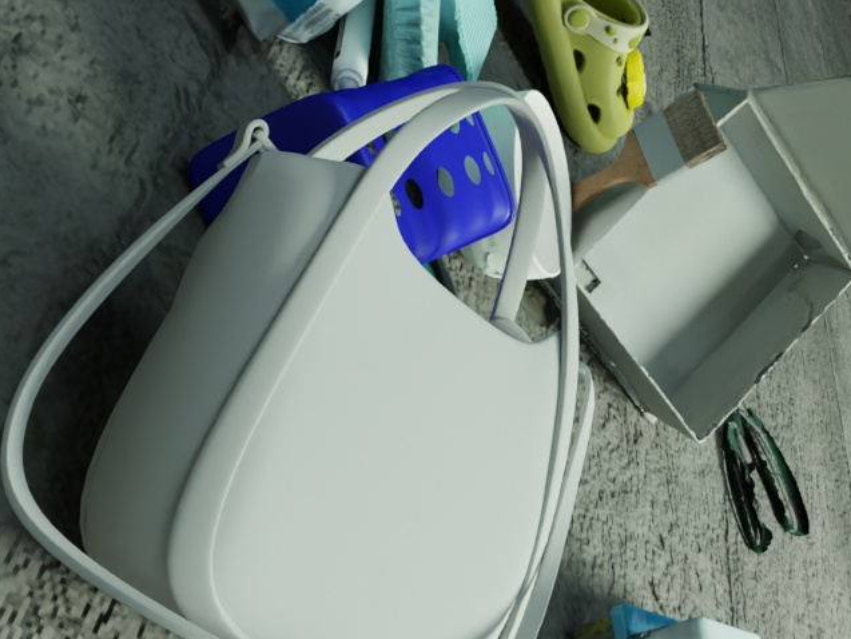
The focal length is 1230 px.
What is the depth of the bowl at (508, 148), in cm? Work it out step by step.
Endpoints: (517, 91), (498, 279)
Actual size ~ 10.4 cm
Size in pixels = sqrt((517 - 498)**2 + (279 - 91)**2) = 189 px
Depth = focal length * actual size / size in pixels = 1230 * 10.4 / 189 = 67.7 cm
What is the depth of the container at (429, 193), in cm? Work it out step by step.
Endpoints: (202, 218), (495, 148)
Actual size ~ 13.1 cm
Size in pixels = sqrt((495 - 202)**2 + (218 - 148)**2) = 301 px
Depth = focal length * actual size / size in pixels = 1230 * 13.1 / 301 = 53.5 cm
